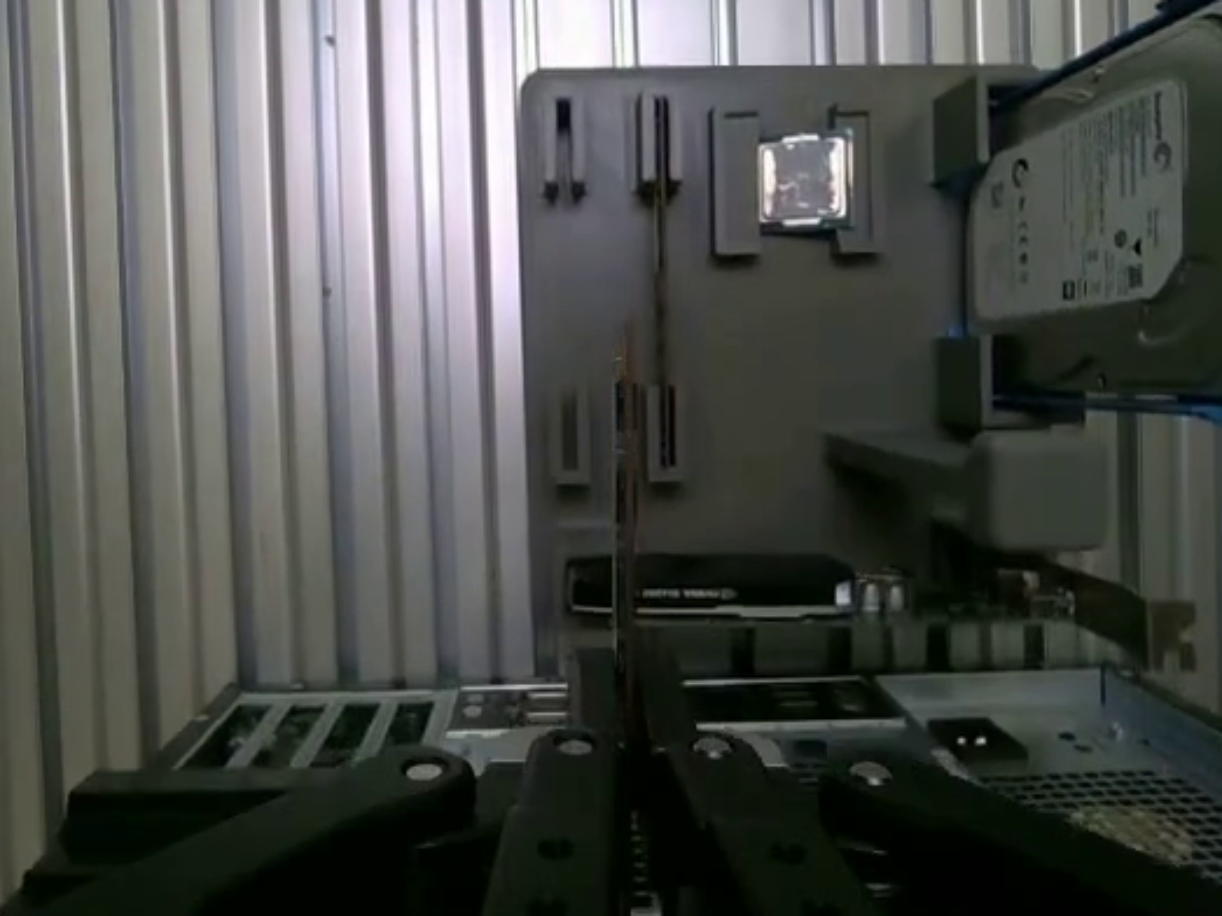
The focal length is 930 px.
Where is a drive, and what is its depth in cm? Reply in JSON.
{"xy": [1115, 220], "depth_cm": 26.5}
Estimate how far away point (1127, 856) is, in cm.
8.7
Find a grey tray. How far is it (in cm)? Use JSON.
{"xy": [746, 361], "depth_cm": 35.6}
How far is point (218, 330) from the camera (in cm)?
36.0
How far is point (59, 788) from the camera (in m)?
0.36
